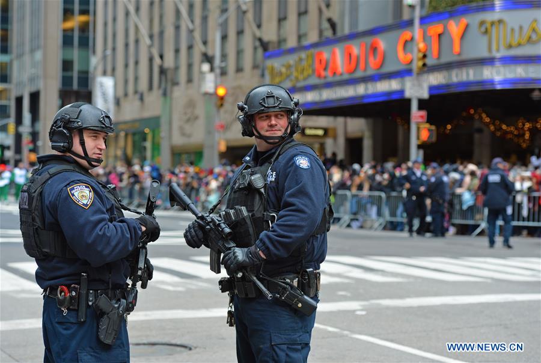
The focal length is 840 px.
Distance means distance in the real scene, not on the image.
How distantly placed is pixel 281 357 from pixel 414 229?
1884 centimetres

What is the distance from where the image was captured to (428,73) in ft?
86.9

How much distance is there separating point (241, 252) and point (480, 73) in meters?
21.4

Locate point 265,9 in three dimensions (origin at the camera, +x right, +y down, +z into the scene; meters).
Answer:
(-0.26, -8.63, 42.03)

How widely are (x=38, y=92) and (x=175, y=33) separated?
2862 cm

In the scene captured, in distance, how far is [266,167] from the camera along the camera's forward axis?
4.74m

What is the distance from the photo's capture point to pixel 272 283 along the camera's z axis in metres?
4.57

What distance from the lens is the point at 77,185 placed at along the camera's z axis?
14.3ft

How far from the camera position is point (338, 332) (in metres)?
8.39

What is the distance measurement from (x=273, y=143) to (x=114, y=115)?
56626 millimetres

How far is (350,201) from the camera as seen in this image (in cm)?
2412

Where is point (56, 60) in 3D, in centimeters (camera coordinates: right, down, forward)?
(-1866, -1057, 7319)

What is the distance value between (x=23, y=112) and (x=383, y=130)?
52.4 m

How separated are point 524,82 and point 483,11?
2413mm

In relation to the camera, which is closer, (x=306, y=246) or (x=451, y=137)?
(x=306, y=246)

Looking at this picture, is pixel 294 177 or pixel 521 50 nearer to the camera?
pixel 294 177

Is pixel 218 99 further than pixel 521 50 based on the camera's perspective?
Yes

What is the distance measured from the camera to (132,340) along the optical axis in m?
7.97

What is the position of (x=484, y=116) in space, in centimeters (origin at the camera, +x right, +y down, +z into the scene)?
(814, -245, 3183)

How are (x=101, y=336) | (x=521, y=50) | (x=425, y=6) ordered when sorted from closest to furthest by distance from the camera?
1. (x=101, y=336)
2. (x=521, y=50)
3. (x=425, y=6)

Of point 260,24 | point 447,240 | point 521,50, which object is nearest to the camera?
point 447,240

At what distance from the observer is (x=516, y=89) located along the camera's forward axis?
82.9ft

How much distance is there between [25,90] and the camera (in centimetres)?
7775
